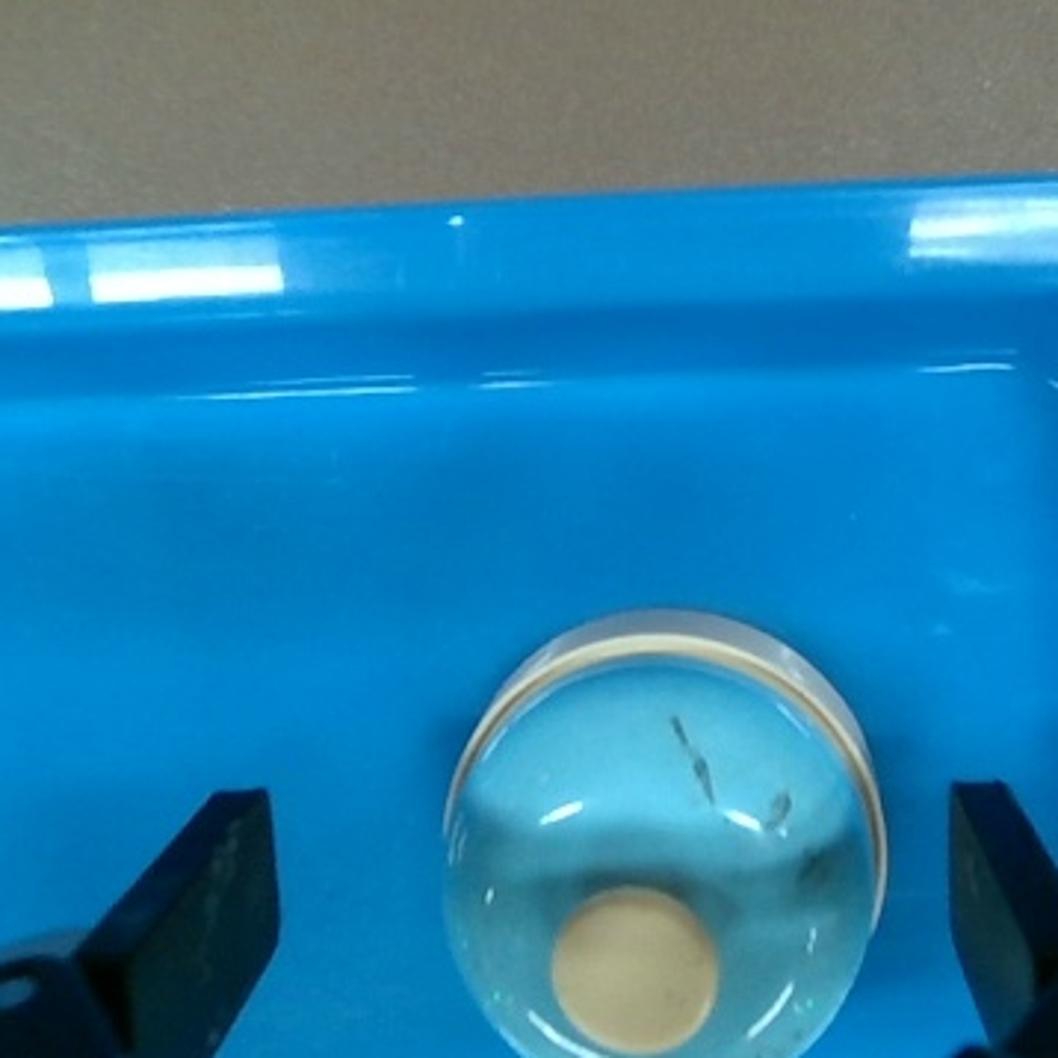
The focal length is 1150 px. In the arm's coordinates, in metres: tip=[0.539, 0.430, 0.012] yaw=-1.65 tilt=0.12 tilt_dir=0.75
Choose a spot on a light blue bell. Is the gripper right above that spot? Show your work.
Light blue bell: pixel (666, 843)
Going straight down, the gripper lands at: (611, 805)
Error right in the picture ≈ 0.011 m
Error up in the picture ≈ 0.006 m, ignoring height (the point only appears below the landing spot because of the viewpoint)
Picture right, in the arm's axes = (cos(yaw), sin(yaw)) = (cos(-1.65), sin(-1.65)) = (-0.079, -0.997)
Picture up, in the arm's axes = (-sin(yaw), cos(yaw)) = (0.997, -0.079)
Move = error right × picture right + error up × picture up = 0.011 × (-0.079, -0.997) + 0.006 × (0.997, -0.079) = (0.005, -0.011) m
Target = tip + move = (0.539, 0.430) + (0.005, -0.011) = (0.544, 0.419) m
Distance to move = √(0.005² + (-0.011)²) = 0.012 m
Lined up (within 0.02 m)? 0.012 < 0.02, so yes
